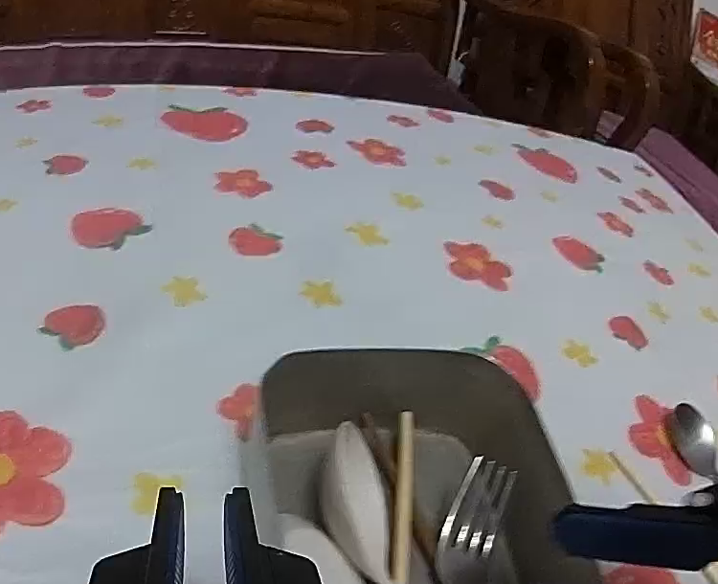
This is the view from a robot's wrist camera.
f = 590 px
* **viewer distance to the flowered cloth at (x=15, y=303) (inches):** 11
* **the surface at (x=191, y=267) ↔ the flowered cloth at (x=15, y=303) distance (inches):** 4
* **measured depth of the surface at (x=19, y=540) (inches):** 7
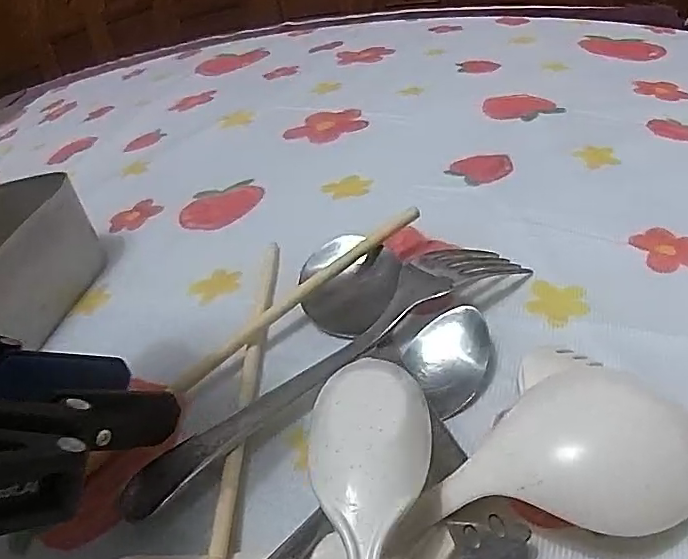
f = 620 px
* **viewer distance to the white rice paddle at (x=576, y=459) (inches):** 5
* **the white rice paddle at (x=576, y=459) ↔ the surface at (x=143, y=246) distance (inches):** 10
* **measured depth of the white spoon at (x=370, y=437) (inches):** 6
